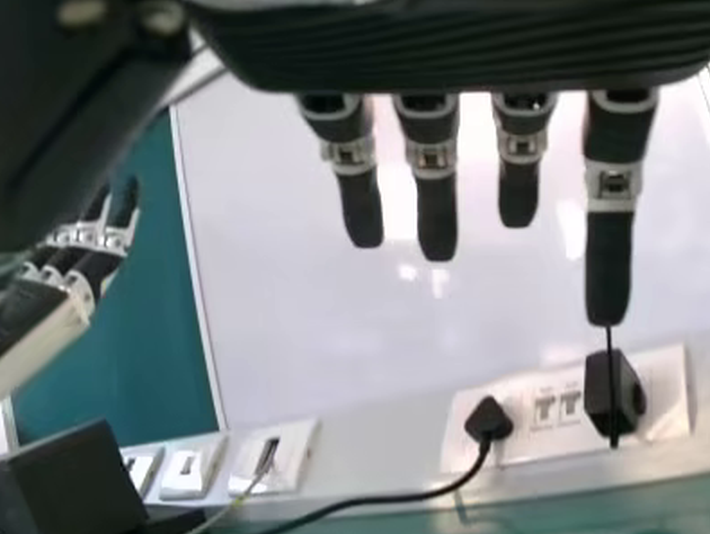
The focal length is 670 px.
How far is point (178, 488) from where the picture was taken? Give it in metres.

0.870

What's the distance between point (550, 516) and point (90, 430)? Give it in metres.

0.448

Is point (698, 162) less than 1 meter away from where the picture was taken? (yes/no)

yes

